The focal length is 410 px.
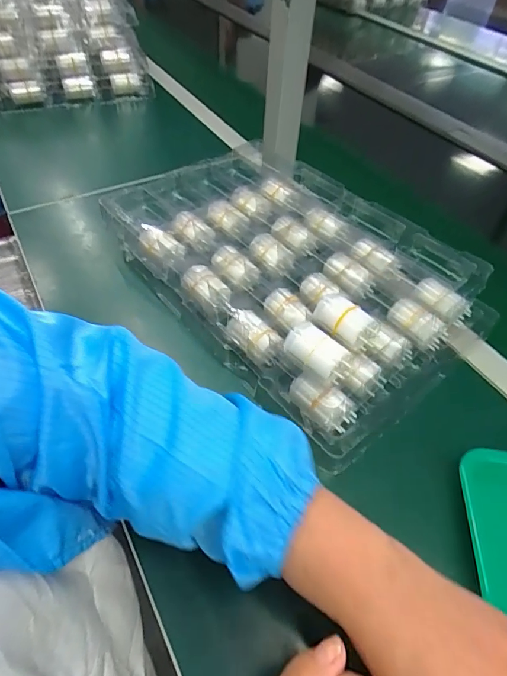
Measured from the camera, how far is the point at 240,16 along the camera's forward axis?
1530 mm

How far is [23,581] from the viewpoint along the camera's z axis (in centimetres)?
23.4

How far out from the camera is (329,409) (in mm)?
387

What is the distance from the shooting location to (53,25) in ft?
2.759

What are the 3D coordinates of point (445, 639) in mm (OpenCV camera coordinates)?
(100, 157, 216)

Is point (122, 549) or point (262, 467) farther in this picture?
point (122, 549)

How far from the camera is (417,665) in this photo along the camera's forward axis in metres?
0.210

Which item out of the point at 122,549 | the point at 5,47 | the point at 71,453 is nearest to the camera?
the point at 71,453

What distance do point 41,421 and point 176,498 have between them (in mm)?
93

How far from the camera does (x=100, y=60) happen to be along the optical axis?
2.931ft

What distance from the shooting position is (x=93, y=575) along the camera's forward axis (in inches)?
13.18

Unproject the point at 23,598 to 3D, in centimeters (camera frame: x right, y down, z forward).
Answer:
(-12.9, 14.6, 23.2)

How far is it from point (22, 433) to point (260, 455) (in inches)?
5.69

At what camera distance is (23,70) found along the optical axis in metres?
0.867

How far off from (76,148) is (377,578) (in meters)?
1.002

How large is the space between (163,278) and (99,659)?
0.357m

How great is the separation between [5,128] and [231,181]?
1.919ft

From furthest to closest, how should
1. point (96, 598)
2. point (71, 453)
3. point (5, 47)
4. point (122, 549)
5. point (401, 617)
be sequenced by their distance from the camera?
point (5, 47)
point (122, 549)
point (96, 598)
point (71, 453)
point (401, 617)

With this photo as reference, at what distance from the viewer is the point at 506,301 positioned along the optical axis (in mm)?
1004

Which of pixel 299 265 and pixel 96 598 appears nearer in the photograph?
pixel 96 598

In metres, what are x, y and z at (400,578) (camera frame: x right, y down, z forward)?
(0.084, 0.137, 0.235)

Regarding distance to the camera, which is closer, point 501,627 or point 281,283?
point 501,627

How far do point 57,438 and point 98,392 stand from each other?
0.035m
